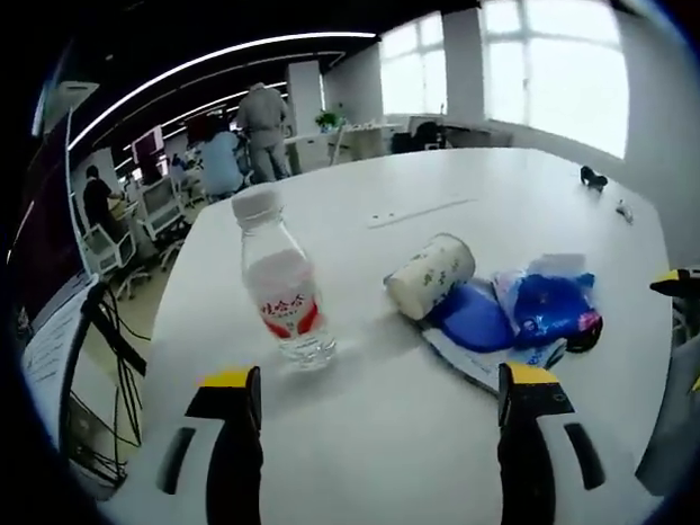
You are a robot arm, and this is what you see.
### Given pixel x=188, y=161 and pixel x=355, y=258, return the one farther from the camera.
Pixel x=188, y=161.

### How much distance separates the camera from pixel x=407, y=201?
0.537 metres.

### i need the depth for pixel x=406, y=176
0.713 metres.

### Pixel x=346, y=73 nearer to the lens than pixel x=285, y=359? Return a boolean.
False

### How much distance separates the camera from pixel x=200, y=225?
0.652 metres.

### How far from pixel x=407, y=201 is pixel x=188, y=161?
5.406 metres.

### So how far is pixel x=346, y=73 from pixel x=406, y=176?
5.552 metres.

